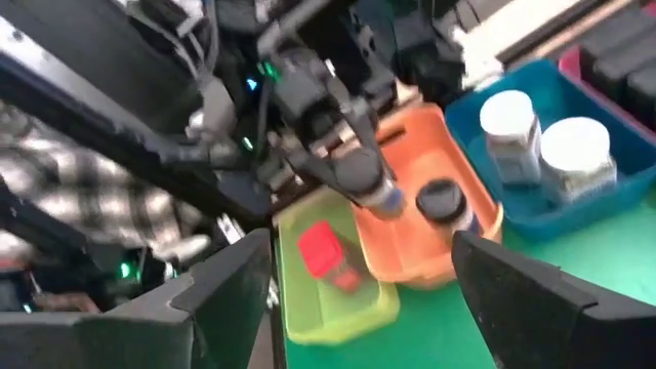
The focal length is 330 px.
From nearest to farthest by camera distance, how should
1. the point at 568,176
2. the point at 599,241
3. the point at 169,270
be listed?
the point at 568,176 < the point at 599,241 < the point at 169,270

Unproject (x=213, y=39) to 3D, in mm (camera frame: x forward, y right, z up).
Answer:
(329, -117, 147)

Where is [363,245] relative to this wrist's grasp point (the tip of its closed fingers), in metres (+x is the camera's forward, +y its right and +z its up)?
(0.248, 0.024, -0.044)

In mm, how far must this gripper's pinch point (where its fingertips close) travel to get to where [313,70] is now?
247

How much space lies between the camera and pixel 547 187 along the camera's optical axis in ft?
1.035

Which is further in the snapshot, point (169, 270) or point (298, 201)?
point (169, 270)

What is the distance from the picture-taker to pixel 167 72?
246.1 centimetres

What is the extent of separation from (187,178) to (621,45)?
19.75 inches

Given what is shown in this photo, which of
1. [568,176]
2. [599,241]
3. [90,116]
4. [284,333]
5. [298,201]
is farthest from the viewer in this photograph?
[298,201]

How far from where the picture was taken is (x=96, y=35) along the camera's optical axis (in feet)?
7.045

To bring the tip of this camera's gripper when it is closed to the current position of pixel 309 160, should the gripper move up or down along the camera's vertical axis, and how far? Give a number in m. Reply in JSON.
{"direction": "up", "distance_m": 0.046}

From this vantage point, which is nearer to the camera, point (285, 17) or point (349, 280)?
point (285, 17)

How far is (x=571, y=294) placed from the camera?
64 millimetres

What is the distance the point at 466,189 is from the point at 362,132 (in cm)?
16.4

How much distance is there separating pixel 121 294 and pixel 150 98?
217.2 centimetres

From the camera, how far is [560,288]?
0.067 m

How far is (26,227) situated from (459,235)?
1.912ft

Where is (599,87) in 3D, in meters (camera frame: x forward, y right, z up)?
(0.325, 0.264, 0.098)

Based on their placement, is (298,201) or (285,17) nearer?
(285,17)

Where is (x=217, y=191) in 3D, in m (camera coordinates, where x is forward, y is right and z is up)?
(0.481, -0.164, -0.006)

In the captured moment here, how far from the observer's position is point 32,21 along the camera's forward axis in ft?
6.369

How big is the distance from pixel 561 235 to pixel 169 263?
2.082ft

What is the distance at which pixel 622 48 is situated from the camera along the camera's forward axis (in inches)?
12.21

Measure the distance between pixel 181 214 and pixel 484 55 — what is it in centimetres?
100.0

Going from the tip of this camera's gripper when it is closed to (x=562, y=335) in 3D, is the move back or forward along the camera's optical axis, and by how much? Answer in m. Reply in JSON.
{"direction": "back", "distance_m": 0.046}

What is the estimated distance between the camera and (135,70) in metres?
2.301

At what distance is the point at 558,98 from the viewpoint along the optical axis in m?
0.385
